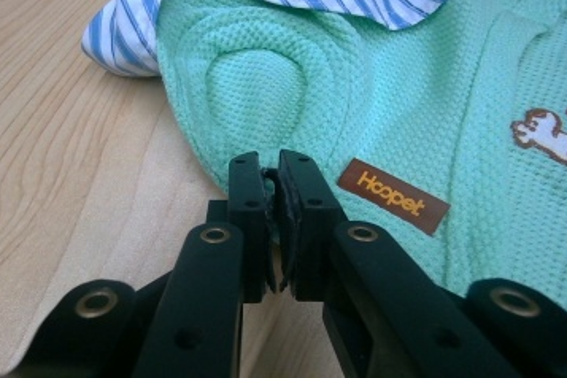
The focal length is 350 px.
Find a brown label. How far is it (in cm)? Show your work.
Position in the image: (416, 207)
Edge pixels: (346, 169), (440, 220)
Size in the image = √((440 - 346)² + (220 - 169)²) = 107 px
Actual size ≈ 2.8 cm
Depth = focal length × actual size / size in the image = 350 × 2.8 / 107 = 9.2 cm
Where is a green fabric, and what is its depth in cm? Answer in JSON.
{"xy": [302, 80], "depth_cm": 11.9}
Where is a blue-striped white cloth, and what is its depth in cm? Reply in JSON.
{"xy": [119, 35], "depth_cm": 12.4}
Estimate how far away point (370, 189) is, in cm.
9.9
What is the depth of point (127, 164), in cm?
12.2
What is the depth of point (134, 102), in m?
0.134
